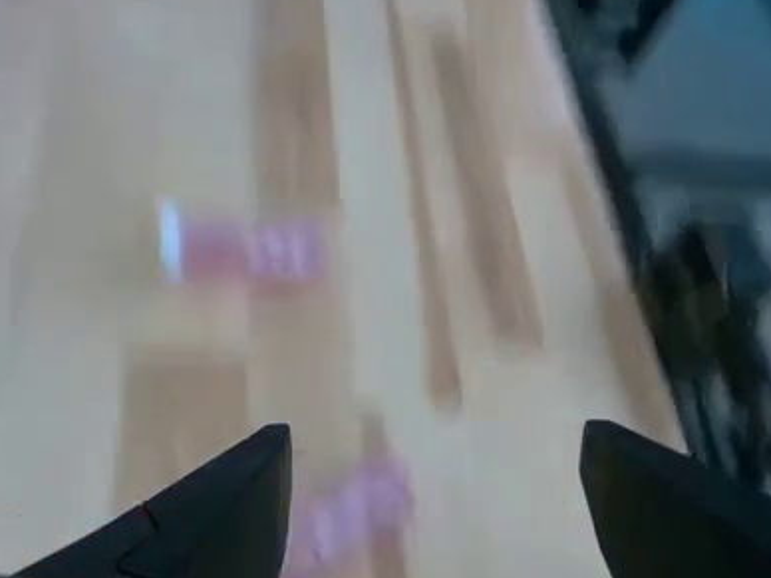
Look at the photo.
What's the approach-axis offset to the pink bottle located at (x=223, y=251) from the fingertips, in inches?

7.2

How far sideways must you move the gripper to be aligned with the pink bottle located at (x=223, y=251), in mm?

left 79

